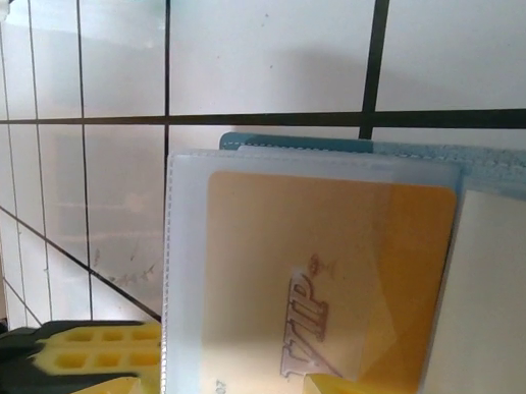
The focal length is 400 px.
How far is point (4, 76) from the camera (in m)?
0.393
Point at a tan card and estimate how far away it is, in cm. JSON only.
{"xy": [323, 269], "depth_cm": 9.3}
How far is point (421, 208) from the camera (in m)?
0.084
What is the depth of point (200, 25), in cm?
15.4
